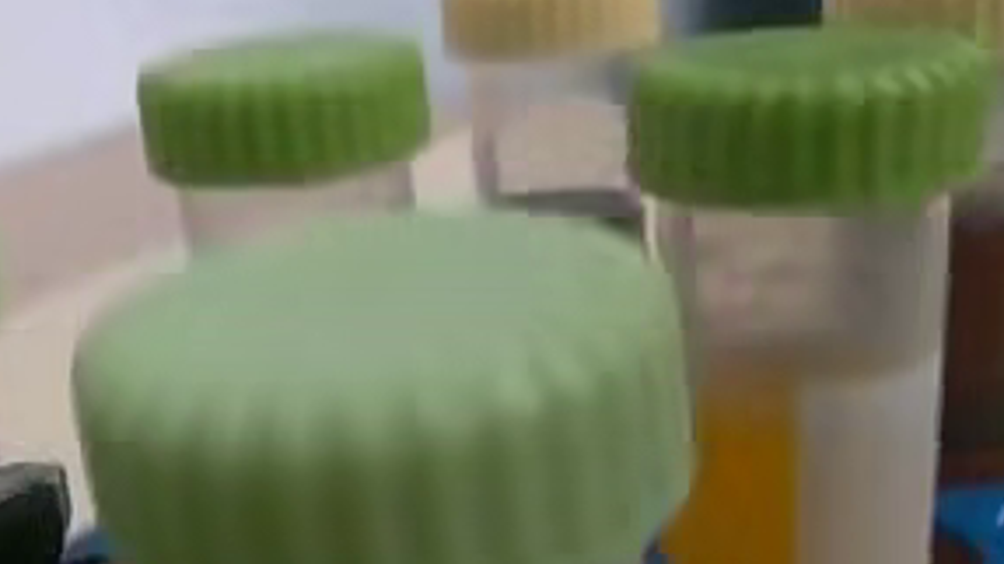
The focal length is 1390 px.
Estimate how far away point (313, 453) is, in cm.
6.9
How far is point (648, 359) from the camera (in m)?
0.076
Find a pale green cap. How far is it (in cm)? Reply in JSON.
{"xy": [404, 422], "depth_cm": 6.9}
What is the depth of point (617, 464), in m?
0.074
